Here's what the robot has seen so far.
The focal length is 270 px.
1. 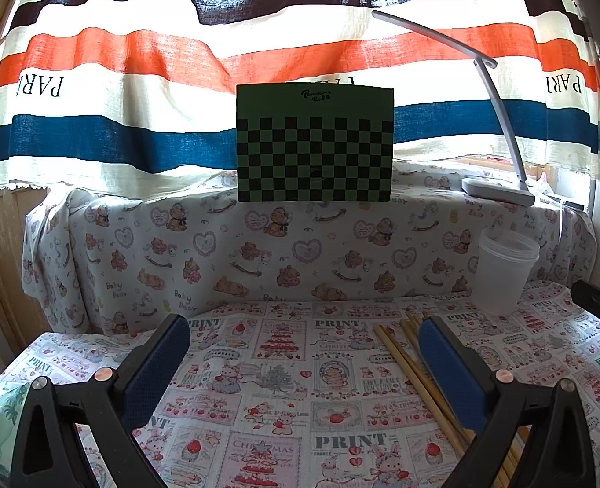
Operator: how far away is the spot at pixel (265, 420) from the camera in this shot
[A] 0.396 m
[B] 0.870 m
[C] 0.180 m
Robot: C
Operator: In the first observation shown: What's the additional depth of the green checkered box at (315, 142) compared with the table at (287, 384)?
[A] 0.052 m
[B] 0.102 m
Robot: A
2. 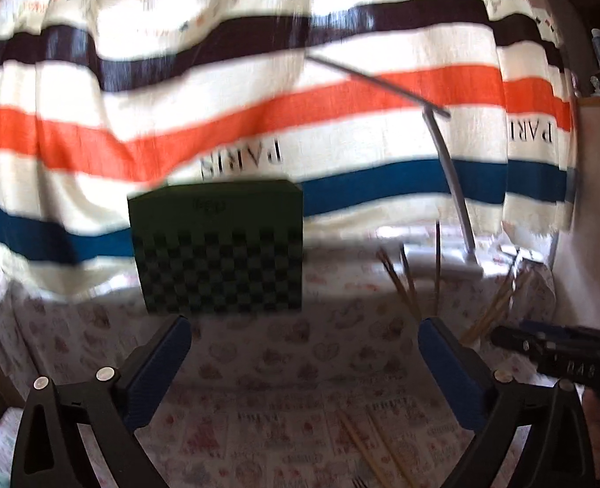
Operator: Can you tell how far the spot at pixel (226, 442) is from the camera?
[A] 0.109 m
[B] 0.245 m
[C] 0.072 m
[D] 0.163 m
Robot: B
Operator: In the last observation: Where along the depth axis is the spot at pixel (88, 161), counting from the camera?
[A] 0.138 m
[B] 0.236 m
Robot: B
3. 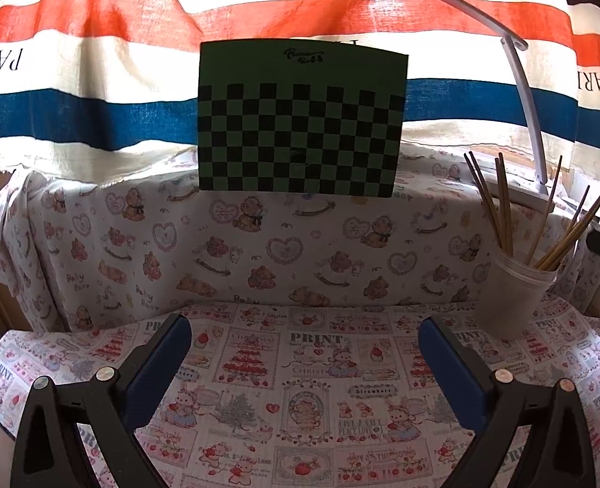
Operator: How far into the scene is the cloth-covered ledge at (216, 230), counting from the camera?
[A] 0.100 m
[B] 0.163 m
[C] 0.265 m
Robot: C
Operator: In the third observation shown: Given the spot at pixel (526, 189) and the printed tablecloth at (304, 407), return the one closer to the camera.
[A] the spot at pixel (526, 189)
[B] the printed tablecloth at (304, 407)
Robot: B
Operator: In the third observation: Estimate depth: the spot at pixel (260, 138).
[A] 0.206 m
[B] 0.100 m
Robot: A
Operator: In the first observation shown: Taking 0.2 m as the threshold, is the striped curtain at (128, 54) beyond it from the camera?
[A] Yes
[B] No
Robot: A
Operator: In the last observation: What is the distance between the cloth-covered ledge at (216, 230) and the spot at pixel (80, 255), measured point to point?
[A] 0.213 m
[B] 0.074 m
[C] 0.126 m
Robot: A
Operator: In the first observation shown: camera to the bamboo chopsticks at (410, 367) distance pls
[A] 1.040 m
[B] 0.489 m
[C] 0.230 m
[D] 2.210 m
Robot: C
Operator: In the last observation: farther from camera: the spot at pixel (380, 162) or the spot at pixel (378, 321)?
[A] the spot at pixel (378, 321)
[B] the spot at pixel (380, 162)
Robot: A
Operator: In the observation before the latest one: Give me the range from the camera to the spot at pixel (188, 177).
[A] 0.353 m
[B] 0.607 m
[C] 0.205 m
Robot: A
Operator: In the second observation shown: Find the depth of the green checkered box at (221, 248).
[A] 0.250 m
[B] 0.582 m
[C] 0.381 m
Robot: A
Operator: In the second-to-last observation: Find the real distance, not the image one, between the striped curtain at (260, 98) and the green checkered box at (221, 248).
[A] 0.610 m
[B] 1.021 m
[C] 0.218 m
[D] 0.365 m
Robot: C
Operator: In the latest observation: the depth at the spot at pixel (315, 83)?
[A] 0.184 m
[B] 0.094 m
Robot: A
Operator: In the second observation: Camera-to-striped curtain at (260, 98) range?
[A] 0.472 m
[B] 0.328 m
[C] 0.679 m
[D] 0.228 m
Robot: B
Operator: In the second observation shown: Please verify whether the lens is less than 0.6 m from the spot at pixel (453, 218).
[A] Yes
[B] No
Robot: A
